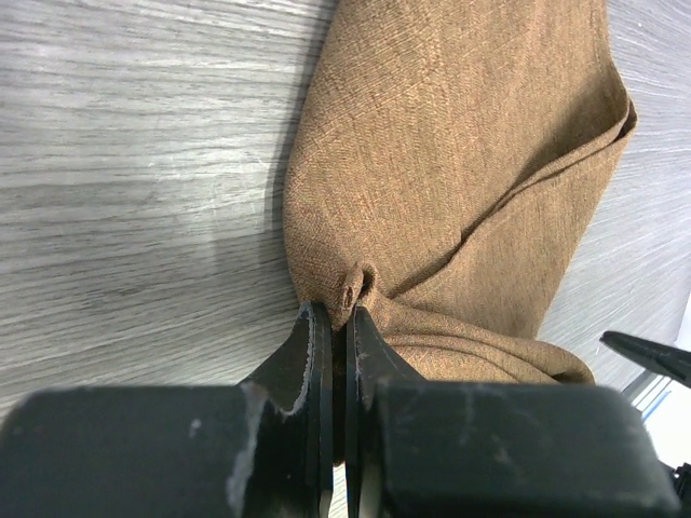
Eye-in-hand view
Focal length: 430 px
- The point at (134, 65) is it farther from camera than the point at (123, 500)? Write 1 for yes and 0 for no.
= 1
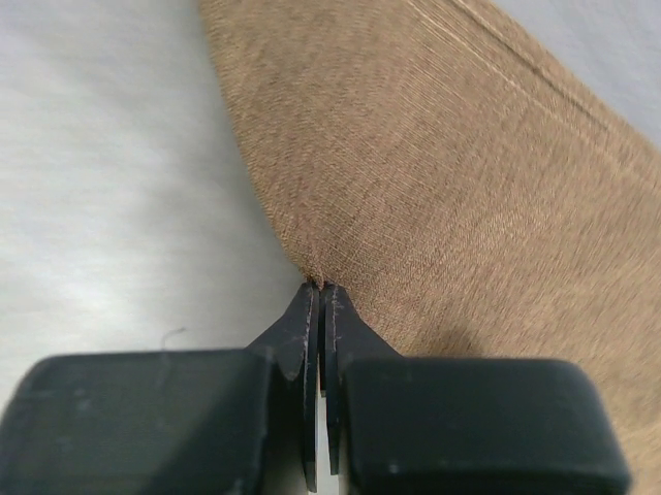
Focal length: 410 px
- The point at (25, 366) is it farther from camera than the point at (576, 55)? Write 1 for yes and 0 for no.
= 0
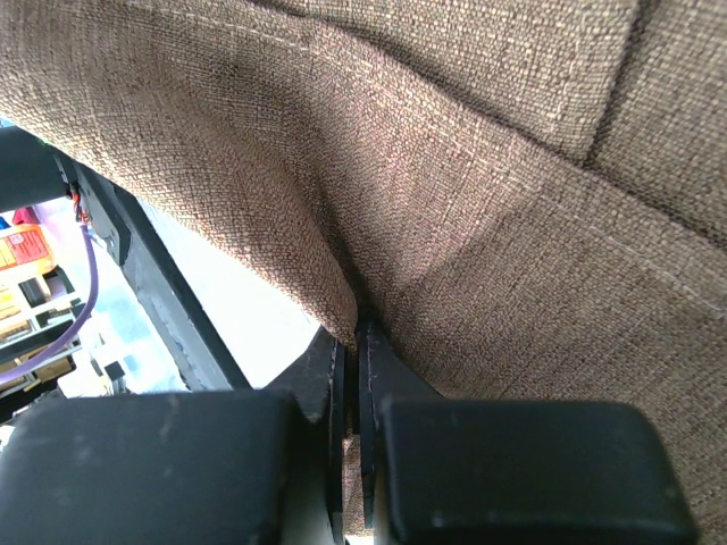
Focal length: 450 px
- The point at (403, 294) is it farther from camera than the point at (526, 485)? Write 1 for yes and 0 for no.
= 1
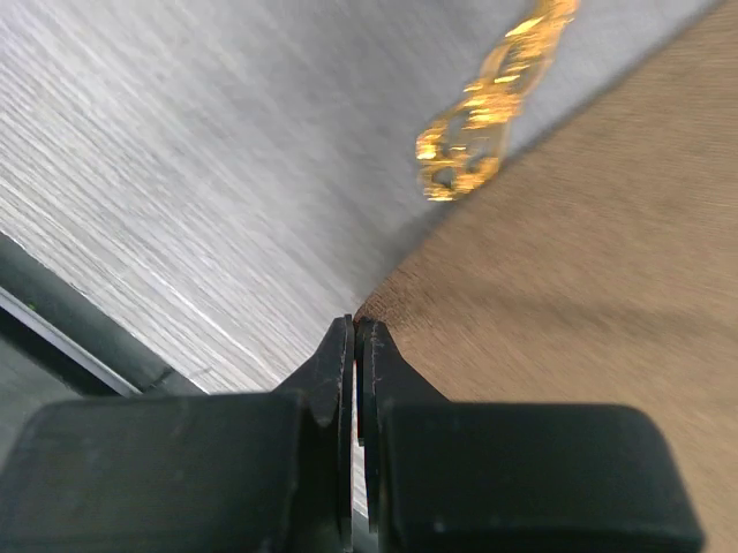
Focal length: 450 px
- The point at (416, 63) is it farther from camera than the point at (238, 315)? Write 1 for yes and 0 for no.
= 0
